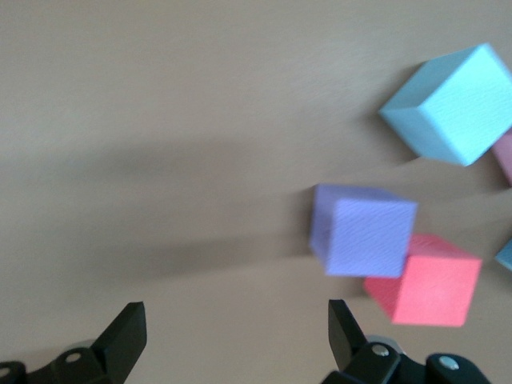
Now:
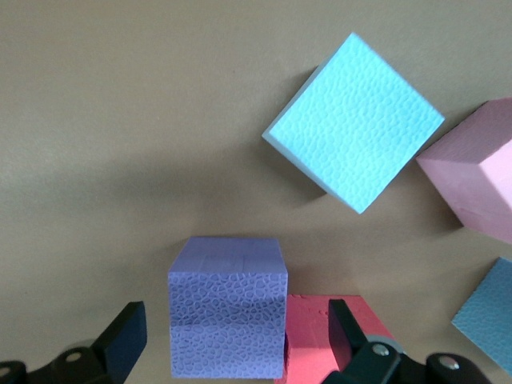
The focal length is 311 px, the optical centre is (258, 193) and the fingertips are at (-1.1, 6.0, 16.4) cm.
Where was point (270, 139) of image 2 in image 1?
[402, 112]
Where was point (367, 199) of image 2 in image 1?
[475, 155]
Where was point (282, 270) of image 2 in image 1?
[411, 202]
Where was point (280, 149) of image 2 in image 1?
[406, 120]
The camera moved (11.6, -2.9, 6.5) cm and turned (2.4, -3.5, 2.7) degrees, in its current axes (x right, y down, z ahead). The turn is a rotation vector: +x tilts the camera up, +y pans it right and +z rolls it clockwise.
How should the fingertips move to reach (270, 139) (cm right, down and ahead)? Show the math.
In image 1: (402, 112)
Lens distortion: small
Corrected for the turn = (402, 112) rotated by (-2.4, 3.5, -2.7) degrees = (420, 116)
Disparity in x = 420 − 270 = 150 px
Pixels from centre = 420 − 258 = 162 px
Depth = (focal length × move right − pixels from centre × move ahead) ÷ disparity = (311 × 11.6 − 162 × 6.5) ÷ 150 = (3607.6 − 1053) ÷ 150 = 2554.6 ÷ 150 = 17.0 cm
Right of the camera = (x − centre x) × depth ÷ focal length = (270 − 258) × 17.0 ÷ 311 = 0.7 cm
Down from the camera = (y − centre y) × depth ÷ focal length = (139 − 193) × 17.0 ÷ 311 = -3.0 cm
Offset = (right, down, depth) − fingertips = (0.7, -3.0, 17.0) − (-1.1, 6.0, 16.4) = (1.8, -9.0, 0.6) cm
Between the fingers? no
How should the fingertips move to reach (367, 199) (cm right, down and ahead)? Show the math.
In image 1: (475, 155)
Lens distortion: small
Corrected for the turn = (475, 155) rotated by (-2.4, 3.5, -2.7) degrees = (501, 156)
Disparity in x = 501 − 367 = 134 px
Pixels from centre = 501 − 258 = 243 px
Depth = (focal length × move right − pixels from centre × move ahead) ÷ disparity = (311 × 11.6 − 243 × 6.5) ÷ 134 = (3607.6 − 1579.5) ÷ 134 = 2028.1 ÷ 134 = 15.1 cm
Right of the camera = (x − centre x) × depth ÷ focal length = (367 − 258) × 15.1 ÷ 311 = 5.3 cm
Down from the camera = (y − centre y) × depth ÷ focal length = (199 − 193) × 15.1 ÷ 311 = 0.3 cm
Offset = (right, down, depth) − fingertips = (5.3, 0.3, 15.1) − (-1.1, 6.0, 16.4) = (6.4, -5.7, -1.3) cm
Between the fingers? no
